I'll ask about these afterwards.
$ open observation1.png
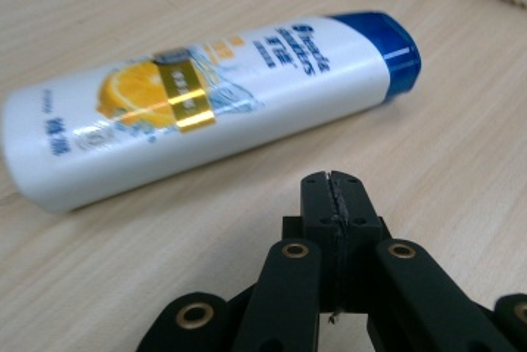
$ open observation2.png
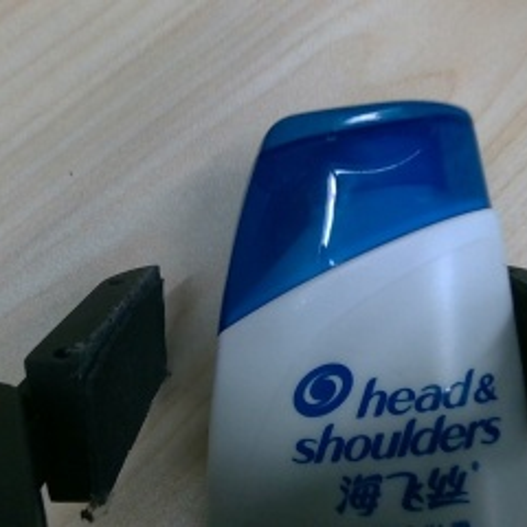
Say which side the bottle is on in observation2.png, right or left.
Right
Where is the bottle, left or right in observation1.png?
Left
